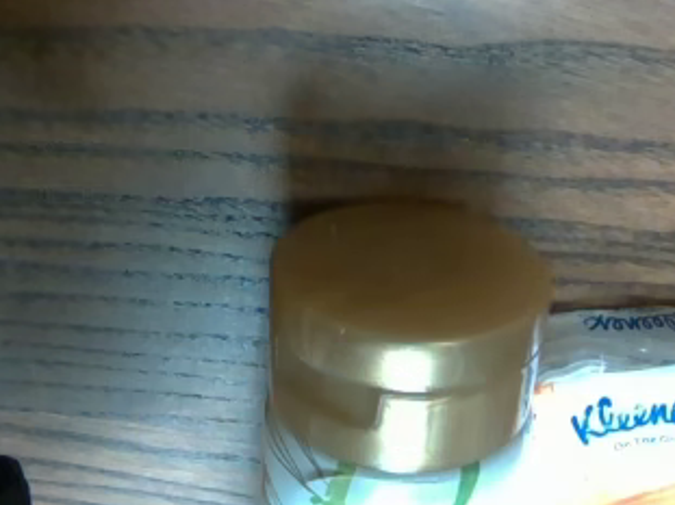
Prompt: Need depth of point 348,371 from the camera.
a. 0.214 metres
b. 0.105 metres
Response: b. 0.105 metres

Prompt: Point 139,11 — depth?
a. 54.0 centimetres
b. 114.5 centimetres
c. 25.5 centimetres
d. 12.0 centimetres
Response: d. 12.0 centimetres

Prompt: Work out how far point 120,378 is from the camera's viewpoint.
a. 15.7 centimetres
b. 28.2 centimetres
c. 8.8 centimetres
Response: a. 15.7 centimetres

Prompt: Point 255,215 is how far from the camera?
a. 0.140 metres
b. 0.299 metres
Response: a. 0.140 metres

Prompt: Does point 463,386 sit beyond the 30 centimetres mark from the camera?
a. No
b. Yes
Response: a. No

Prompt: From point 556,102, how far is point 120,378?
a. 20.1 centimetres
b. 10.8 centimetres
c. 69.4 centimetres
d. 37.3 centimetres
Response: b. 10.8 centimetres

